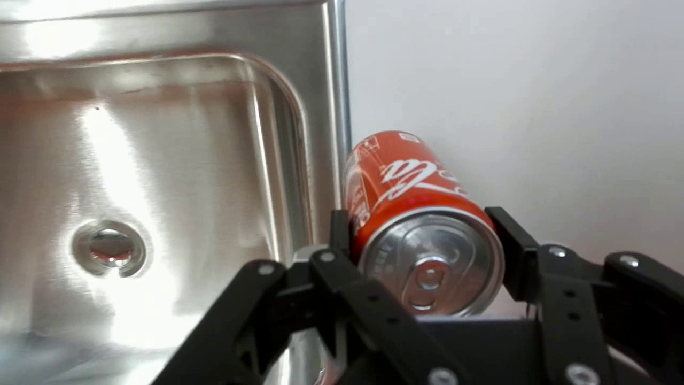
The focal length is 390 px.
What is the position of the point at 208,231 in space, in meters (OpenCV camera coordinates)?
(-0.135, 0.038, 0.391)

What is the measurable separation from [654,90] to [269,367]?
0.328 metres

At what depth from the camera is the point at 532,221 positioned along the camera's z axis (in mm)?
316

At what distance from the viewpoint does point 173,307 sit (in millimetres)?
418

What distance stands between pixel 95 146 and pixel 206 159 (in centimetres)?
9.6

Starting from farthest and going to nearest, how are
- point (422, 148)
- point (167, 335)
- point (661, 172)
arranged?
point (167, 335) > point (661, 172) > point (422, 148)

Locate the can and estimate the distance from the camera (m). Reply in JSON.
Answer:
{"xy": [406, 179], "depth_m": 0.152}

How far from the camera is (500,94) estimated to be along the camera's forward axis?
0.277 metres

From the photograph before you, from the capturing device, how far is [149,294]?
0.410 m

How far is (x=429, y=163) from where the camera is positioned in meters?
0.168

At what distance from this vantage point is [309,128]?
27.3 cm

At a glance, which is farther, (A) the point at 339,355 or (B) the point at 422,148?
(B) the point at 422,148

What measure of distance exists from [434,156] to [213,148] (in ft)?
0.789

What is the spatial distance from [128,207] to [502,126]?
0.339m

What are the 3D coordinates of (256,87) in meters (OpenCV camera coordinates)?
(-0.076, -0.092, 0.339)

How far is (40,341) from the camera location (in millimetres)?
410

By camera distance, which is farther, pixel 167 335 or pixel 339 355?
pixel 167 335

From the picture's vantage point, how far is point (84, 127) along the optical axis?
1.131ft
